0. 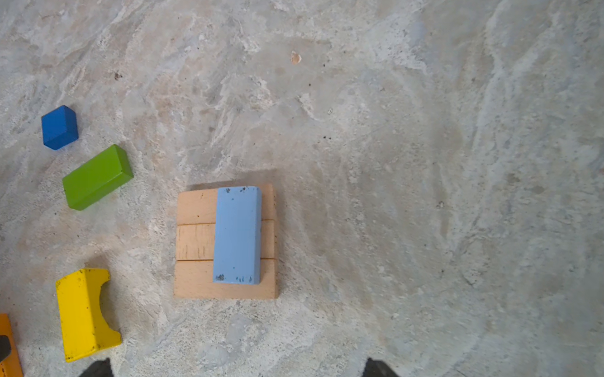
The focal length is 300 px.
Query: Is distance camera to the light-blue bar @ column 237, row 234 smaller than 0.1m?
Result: no
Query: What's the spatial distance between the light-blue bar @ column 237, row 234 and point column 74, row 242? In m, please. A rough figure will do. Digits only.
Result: 0.17
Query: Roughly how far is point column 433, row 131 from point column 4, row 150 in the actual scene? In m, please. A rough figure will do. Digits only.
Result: 0.41
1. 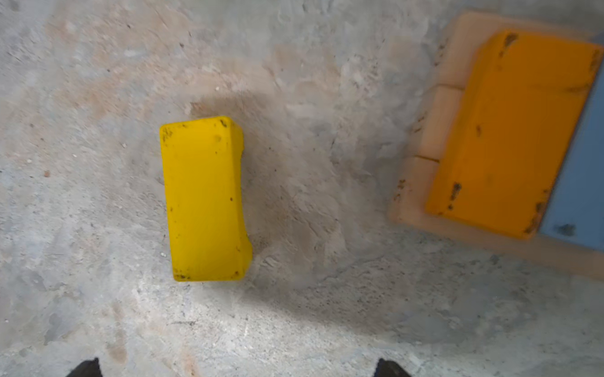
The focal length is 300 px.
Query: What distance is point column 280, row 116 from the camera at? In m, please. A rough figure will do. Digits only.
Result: 0.14
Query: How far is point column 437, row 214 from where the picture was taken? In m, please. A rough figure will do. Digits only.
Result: 0.12
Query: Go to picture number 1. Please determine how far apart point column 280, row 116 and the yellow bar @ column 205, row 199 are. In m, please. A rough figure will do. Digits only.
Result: 0.05
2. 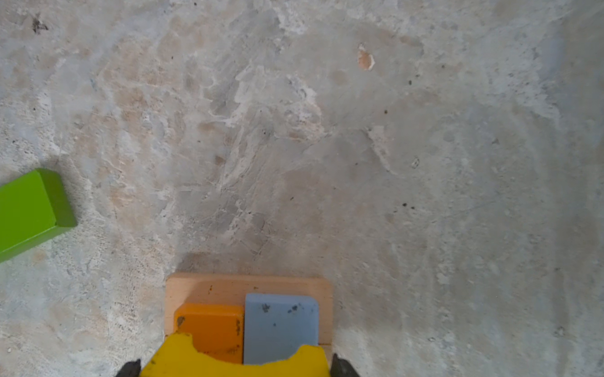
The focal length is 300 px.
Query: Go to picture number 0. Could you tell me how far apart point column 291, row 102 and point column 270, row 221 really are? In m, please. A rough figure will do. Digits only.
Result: 0.09
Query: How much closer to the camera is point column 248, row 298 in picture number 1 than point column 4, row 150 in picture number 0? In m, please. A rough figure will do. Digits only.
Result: 0.13
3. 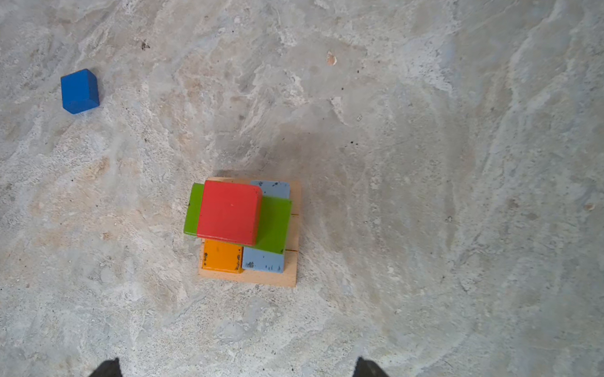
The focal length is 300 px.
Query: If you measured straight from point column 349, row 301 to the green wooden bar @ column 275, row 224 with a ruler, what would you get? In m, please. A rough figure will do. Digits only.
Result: 0.10
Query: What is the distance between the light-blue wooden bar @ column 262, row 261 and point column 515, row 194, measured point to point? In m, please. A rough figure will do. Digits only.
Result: 0.18
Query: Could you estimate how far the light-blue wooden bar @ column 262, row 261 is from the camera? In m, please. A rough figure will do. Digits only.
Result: 0.21
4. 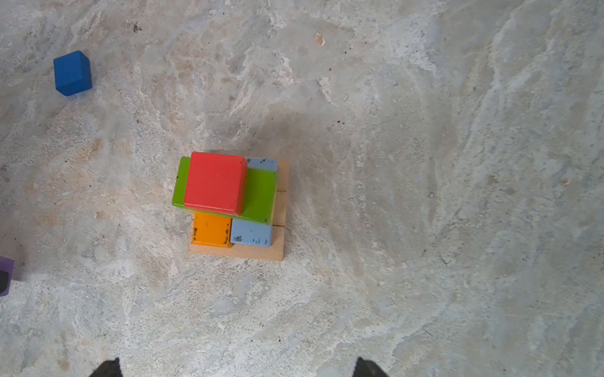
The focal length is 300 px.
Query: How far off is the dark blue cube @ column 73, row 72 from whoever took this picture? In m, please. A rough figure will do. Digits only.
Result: 0.25
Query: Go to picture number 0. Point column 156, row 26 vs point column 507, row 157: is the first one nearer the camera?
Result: no
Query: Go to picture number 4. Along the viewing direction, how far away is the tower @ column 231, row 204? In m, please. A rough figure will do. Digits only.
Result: 0.16
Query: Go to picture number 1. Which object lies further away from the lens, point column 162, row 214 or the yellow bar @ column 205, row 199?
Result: point column 162, row 214
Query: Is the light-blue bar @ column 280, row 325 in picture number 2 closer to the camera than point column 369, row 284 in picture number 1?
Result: yes
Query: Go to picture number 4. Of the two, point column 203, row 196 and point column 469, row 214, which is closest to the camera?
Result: point column 203, row 196
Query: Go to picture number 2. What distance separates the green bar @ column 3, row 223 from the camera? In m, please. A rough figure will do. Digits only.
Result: 0.12
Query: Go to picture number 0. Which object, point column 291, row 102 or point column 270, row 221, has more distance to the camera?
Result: point column 291, row 102
